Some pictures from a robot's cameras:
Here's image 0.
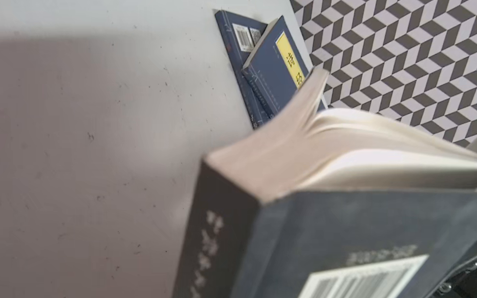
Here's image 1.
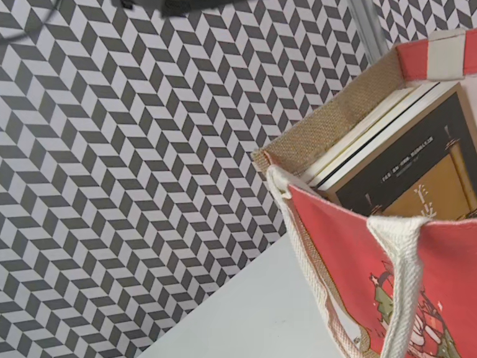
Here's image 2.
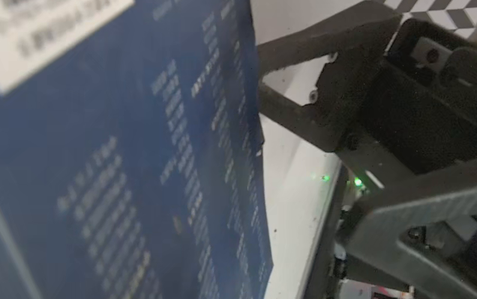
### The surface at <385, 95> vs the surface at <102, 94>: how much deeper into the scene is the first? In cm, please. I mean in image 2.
I'd say 13.7 centimetres.

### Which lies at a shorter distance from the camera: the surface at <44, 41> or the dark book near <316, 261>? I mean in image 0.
Pretty sure it's the dark book near <316, 261>.

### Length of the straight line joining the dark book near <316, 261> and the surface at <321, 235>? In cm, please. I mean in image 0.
Roughly 0.7 centimetres.

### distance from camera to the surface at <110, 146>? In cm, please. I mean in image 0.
I'd estimate 24.1 centimetres.

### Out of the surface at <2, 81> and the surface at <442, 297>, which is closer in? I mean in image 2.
The surface at <2, 81> sits closer.

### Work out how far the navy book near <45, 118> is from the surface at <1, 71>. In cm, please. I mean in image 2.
They're about 0.9 centimetres apart.

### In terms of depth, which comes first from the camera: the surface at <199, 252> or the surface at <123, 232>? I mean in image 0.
The nearer one is the surface at <199, 252>.

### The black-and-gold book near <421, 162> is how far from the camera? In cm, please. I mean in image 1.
33.3 centimetres or so.

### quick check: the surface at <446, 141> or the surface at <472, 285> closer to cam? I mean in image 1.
I'd say the surface at <472, 285>.

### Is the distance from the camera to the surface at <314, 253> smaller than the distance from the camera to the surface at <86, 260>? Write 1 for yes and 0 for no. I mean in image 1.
1

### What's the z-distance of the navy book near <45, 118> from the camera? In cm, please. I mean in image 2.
Depth: 5.3 centimetres.

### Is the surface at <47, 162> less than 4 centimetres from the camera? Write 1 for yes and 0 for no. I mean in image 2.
0

